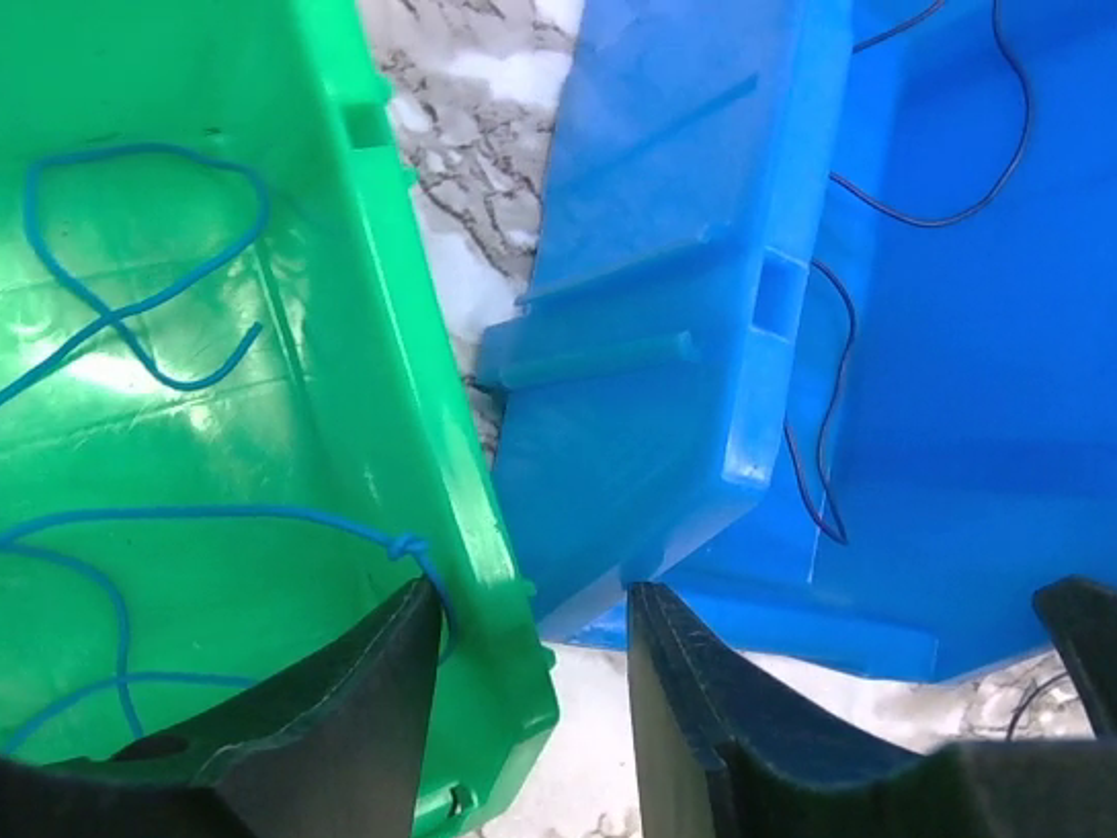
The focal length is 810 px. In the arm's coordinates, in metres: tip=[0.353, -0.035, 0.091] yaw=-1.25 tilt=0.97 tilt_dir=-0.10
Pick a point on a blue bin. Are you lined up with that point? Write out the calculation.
Blue bin: at (1021, 431)
Going straight down, the gripper lands at: (410, 568)
Error right in the picture: about 0.163 m
Error up in the picture: about 0.037 m
Picture right, in the arm's axes = (cos(yaw), sin(yaw)) = (cos(-1.25), sin(-1.25)) = (0.315, -0.949)
Picture up, in the arm's axes = (-sin(yaw), cos(yaw)) = (0.949, 0.315)
Move = error right * picture right + error up * picture up = 0.163 * (0.315, -0.949) + 0.037 * (0.949, 0.315) = (0.086, -0.143) m
New position = tip + move = (0.353, -0.035) + (0.086, -0.143) = (0.439, -0.178) m
Length of the move = sqrt(0.086^2 + (-0.143)^2) = 0.167 m
Lined up (within 0.02 m)? 0.167 >= 0.02, so no
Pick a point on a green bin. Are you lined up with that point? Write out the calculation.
Green bin: at (343, 419)
Going straight down, the gripper lands at: (410, 568)
Error right in the picture: about -0.022 m
Error up in the picture: about 0.037 m
Picture right, in the arm's axes = (cos(yaw), sin(yaw)) = (cos(-1.25), sin(-1.25)) = (0.315, -0.949)
Picture up, in the arm's axes = (-sin(yaw), cos(yaw)) = (0.949, 0.315)
Move = error right * picture right + error up * picture up = -0.022 * (0.315, -0.949) + 0.037 * (0.949, 0.315) = (0.028, 0.033) m
New position = tip + move = (0.353, -0.035) + (0.028, 0.033) = (0.381, -0.002) m
Length of the move = sqrt(0.028^2 + 0.033^2) = 0.043 m
Lined up (within 0.02 m)? 0.043 >= 0.02, so no
